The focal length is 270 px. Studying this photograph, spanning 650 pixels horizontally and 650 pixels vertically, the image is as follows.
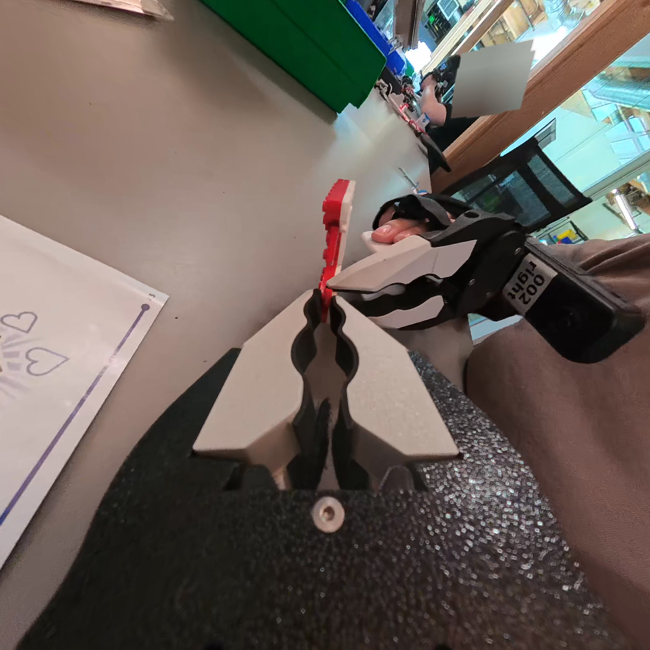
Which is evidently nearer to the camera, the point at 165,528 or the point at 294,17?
the point at 165,528

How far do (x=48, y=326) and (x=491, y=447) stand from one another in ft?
0.490

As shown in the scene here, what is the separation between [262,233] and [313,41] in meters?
0.371

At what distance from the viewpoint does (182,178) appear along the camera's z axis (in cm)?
18.0

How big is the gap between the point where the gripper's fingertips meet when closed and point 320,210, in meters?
0.168

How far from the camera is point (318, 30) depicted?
0.371m

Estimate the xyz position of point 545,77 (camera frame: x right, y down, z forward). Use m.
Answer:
(0.963, -1.080, 1.191)

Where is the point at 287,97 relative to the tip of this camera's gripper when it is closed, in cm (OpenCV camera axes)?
(-5.1, -29.6, 22.0)

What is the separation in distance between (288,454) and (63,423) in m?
0.080

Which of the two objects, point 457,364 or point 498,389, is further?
point 457,364

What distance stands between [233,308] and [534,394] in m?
0.273

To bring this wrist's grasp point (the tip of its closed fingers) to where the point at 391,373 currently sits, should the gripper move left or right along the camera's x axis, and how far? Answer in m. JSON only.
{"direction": "right", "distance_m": 0.021}

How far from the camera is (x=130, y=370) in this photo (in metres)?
0.113

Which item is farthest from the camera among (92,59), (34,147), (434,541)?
(92,59)

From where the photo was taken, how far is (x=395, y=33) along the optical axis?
166.8 cm

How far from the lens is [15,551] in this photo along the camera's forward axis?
7.6 centimetres

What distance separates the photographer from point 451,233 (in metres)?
0.160

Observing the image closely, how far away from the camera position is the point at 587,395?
0.767 feet

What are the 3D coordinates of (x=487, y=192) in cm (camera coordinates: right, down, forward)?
(80.9, -66.1, 135.6)

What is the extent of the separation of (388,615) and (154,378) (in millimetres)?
115

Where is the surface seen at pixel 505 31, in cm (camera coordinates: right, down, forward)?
(313.1, -507.0, 471.8)

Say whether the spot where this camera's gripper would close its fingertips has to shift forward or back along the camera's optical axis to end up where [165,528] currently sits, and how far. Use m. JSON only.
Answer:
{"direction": "back", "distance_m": 0.104}

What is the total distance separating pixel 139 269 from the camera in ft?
0.441

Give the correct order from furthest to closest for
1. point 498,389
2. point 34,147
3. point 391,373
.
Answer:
point 498,389
point 34,147
point 391,373

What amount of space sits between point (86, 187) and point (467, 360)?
0.392 metres

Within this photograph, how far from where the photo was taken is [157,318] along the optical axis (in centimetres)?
12.9

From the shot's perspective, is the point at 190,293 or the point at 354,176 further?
the point at 354,176
